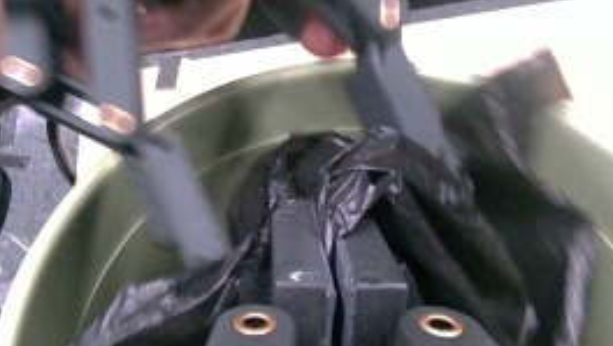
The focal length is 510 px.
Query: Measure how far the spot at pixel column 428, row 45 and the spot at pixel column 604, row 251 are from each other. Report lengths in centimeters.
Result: 36.8 cm
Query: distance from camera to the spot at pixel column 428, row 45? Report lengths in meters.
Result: 0.523 m
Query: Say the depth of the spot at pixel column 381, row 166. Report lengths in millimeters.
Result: 99 mm
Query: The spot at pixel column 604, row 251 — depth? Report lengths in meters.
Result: 0.190 m
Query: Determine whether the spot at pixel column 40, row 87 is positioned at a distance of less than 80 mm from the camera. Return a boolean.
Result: False
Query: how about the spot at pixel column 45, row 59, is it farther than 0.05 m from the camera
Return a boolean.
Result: True
